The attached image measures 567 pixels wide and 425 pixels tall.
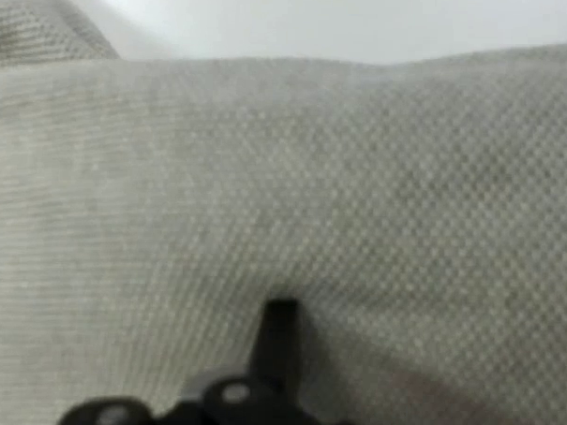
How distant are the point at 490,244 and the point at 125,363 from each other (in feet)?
0.29

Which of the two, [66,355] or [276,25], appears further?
[276,25]

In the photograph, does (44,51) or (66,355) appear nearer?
(66,355)

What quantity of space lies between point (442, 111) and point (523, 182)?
0.02 meters

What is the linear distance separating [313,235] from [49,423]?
9.2 cm

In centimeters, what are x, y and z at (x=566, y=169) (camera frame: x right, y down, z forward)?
(5.7, -0.9, 13.4)

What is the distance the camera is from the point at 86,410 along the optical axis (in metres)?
0.11

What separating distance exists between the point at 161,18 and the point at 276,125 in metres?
0.10

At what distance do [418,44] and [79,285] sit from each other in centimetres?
11.2

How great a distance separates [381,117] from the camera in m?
0.14

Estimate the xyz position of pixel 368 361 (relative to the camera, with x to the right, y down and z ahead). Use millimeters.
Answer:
(18, 32, 144)

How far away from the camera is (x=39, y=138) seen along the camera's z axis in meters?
0.18

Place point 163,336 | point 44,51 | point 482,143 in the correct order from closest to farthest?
point 482,143 < point 163,336 < point 44,51

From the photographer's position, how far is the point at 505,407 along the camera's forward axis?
0.444 feet

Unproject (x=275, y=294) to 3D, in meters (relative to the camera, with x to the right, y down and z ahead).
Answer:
(-0.002, 0.018, 0.148)

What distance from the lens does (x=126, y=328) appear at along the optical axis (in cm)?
16.5

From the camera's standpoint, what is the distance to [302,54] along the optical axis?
21.1 cm

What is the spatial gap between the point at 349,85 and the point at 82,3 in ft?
0.43

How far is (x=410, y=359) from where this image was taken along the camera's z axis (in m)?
0.14

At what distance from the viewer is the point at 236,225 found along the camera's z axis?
0.15 metres

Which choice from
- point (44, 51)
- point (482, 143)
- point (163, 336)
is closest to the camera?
point (482, 143)

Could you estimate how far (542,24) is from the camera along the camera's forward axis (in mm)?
181
